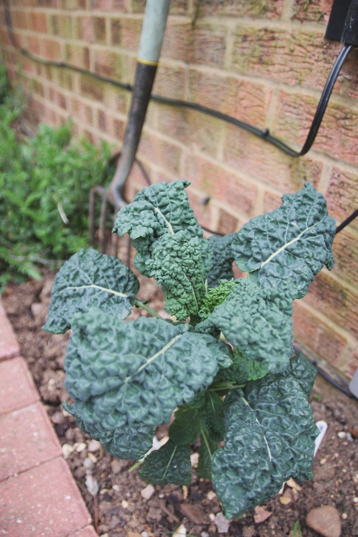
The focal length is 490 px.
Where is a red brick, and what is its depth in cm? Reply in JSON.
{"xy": [284, 56], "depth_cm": 73.3}
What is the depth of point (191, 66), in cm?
90.5
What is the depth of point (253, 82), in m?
0.794
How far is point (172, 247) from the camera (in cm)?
56.8
